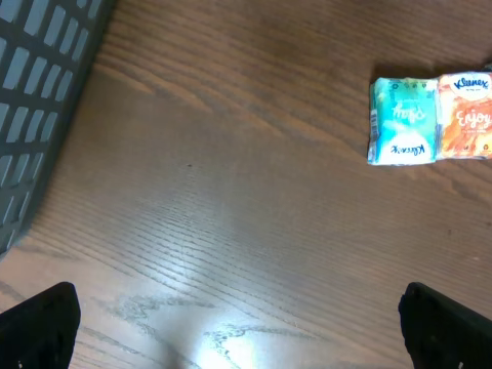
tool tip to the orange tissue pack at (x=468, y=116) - 287 millimetres
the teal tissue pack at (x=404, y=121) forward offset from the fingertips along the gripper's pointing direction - 207 millimetres
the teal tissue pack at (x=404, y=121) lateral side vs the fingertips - right
